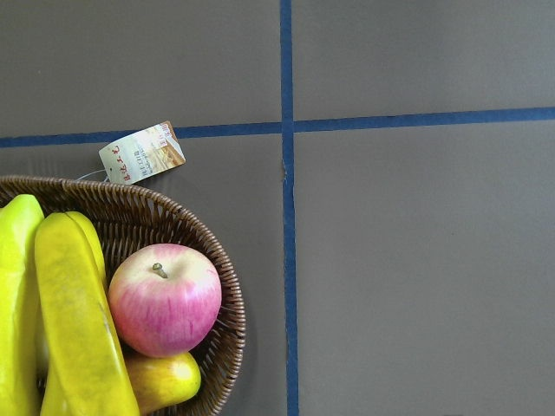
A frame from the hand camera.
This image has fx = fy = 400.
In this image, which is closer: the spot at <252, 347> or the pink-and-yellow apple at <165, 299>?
the pink-and-yellow apple at <165, 299>
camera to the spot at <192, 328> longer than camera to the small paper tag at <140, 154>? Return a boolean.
false
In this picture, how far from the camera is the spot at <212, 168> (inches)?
approximately 14.2 in
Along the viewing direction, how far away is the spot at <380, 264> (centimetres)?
approximately 34.1 cm
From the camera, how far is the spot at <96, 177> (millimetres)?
approximately 378 mm
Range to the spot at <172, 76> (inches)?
approximately 14.5 in
